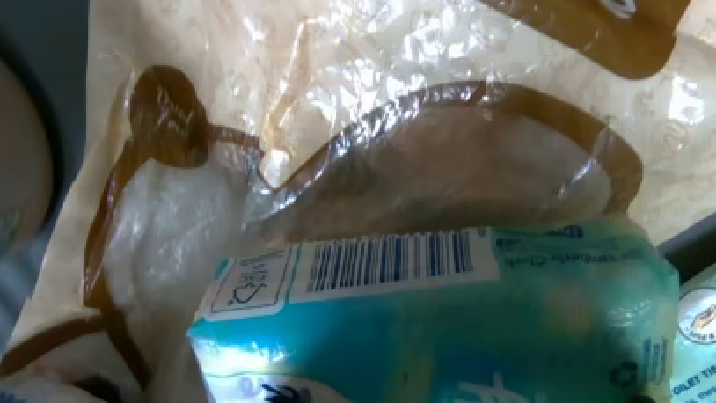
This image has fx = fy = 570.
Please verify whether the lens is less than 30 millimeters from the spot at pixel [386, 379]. no
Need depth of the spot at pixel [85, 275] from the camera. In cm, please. around 14.8 centimeters
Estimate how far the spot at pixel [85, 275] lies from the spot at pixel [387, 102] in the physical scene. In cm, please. around 9.1 centimeters
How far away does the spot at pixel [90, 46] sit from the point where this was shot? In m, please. around 0.136 meters
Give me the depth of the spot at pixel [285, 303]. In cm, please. around 9.2 centimeters
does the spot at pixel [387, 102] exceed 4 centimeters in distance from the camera yes
